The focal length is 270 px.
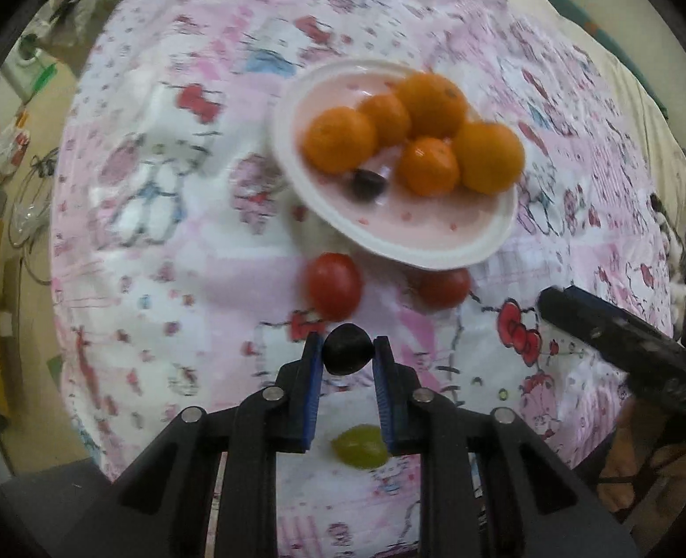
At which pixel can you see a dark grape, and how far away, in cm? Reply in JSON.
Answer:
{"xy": [347, 353], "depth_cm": 11.3}

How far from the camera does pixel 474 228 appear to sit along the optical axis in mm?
182

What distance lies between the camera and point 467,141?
0.527 feet

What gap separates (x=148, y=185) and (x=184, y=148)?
0.114 feet

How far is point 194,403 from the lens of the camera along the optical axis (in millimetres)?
125

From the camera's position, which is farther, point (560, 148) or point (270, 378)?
point (560, 148)

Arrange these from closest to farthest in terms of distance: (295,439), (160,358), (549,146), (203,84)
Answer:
(295,439), (160,358), (203,84), (549,146)

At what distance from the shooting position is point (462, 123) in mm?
169

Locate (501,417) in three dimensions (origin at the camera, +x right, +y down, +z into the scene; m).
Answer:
(0.047, 0.041, 0.063)

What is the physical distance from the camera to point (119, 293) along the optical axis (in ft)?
0.40

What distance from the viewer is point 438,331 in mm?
173

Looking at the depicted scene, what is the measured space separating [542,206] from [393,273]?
0.17 metres

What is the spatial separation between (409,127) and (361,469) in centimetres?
23.5

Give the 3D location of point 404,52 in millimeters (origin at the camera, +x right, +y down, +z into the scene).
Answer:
(62, -231, 200)

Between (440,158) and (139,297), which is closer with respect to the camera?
(139,297)

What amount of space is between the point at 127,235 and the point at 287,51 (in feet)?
0.67

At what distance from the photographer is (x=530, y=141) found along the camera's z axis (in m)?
0.21

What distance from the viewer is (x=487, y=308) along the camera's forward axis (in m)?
0.18
